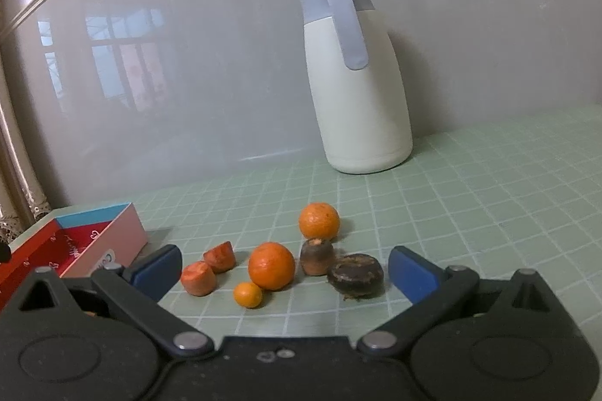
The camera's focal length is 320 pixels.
<question>Towing the dark fruit at (316, 257) and the white bottle at (357, 88) away from the lens together, is the dark fruit at (316, 257) the trailing one?</question>
<answer>yes</answer>
<question>Which of the white bottle at (357, 88) or the dark fruit at (316, 257) could be photographed in full against the smaller backdrop?</question>
<answer>the dark fruit</answer>
<question>If someone claimed the dark fruit at (316, 257) is larger than the white bottle at (357, 88), would they be in error?</question>
<answer>yes</answer>
<question>Suppose a cable pulls the dark fruit at (316, 257) and the white bottle at (357, 88) toward the lens at the same speed. Does the white bottle at (357, 88) arrive first?</question>
<answer>no</answer>
